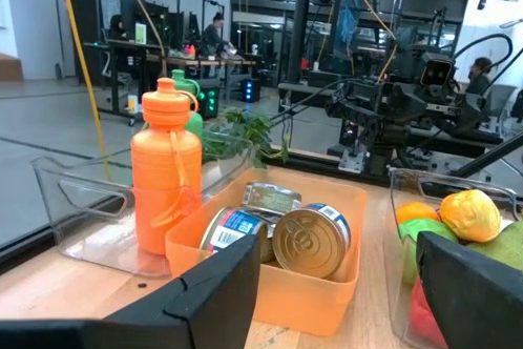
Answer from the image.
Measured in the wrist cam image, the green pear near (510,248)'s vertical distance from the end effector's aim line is 125 mm down.
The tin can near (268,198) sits 458 mm from the camera.
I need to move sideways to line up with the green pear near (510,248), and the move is 201 mm to the right.
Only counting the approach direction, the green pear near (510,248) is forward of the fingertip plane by 209 mm.
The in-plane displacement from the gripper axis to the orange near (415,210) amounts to 133 mm to the right and 130 mm down.
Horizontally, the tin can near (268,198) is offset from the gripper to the left.
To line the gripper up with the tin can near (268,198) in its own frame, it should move 61 mm to the left and 118 mm down.
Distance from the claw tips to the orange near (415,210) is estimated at 364 mm.
